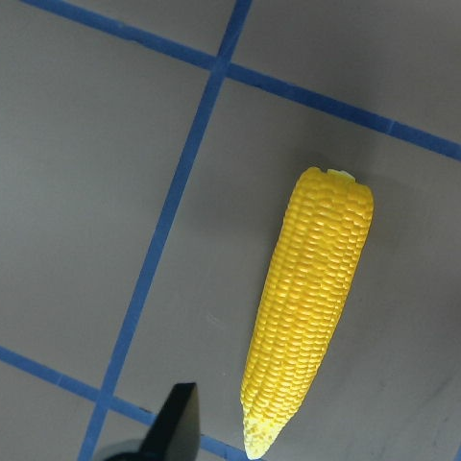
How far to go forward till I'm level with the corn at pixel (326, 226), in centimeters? 8.6 centimeters ahead.
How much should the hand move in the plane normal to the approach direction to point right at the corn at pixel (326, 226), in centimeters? It's 0.4 centimeters right and 5.2 centimeters up.
